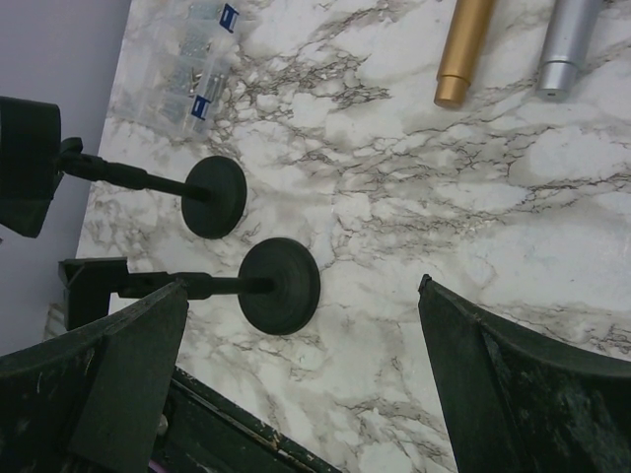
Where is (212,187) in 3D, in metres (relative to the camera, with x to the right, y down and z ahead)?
(-0.136, -0.065, 0.496)

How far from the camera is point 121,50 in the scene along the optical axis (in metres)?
0.686

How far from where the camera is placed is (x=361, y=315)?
1.268ft

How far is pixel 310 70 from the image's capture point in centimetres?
45.2

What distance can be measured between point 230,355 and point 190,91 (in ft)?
1.202

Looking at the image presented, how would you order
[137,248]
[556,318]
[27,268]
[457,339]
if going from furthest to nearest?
[27,268]
[137,248]
[556,318]
[457,339]

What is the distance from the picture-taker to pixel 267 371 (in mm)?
441

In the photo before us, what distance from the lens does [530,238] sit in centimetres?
31.3

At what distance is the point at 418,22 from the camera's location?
0.384 meters

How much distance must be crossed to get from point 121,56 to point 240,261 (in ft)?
1.576

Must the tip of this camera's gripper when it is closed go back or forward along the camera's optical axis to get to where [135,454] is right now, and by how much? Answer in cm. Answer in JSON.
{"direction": "back", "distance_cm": 4.3}

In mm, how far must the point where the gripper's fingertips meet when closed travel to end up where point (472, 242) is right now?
235

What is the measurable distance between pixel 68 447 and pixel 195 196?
0.431 m

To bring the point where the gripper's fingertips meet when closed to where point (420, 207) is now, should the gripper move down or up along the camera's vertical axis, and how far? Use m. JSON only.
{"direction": "up", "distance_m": 0.049}

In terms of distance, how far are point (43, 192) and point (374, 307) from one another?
0.333m

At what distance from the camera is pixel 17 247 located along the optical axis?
0.664 m

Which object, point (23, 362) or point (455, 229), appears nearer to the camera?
point (23, 362)

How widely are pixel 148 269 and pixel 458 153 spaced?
464 millimetres

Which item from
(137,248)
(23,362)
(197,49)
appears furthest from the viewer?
(137,248)

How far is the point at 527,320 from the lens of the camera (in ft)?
1.010

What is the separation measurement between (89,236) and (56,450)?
70.6 centimetres

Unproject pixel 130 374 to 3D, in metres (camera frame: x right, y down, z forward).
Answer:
(-0.051, 0.037, 0.104)

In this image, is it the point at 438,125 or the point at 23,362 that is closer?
the point at 23,362

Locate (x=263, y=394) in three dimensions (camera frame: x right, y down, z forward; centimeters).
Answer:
(-6.2, 17.9, 44.1)

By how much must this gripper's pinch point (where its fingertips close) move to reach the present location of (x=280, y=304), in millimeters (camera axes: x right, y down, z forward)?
(-35, 52, 272)

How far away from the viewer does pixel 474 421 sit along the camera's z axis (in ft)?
0.323
